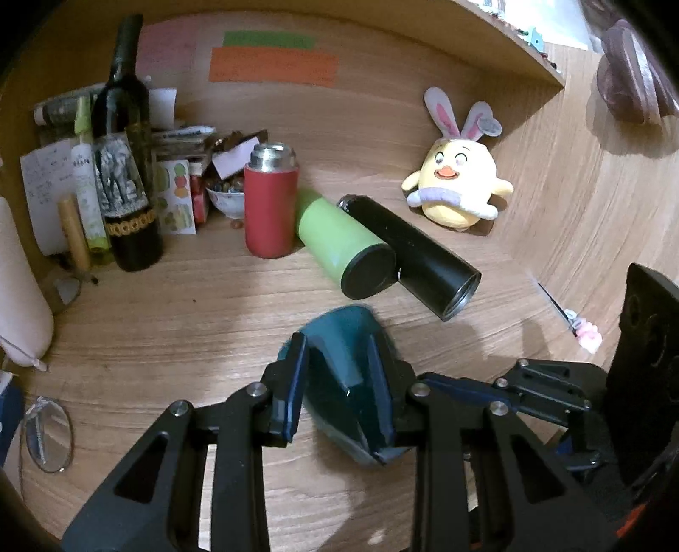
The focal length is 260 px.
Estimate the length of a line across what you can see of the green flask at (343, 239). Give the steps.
Physical span ~ 6.1 cm
Edges: (318, 263), (361, 224)
Span in pixels = sqrt((361 - 318)**2 + (263 - 224)**2) = 58 px
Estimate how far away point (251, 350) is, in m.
0.202
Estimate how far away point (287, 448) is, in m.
0.142
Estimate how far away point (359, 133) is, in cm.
43.1
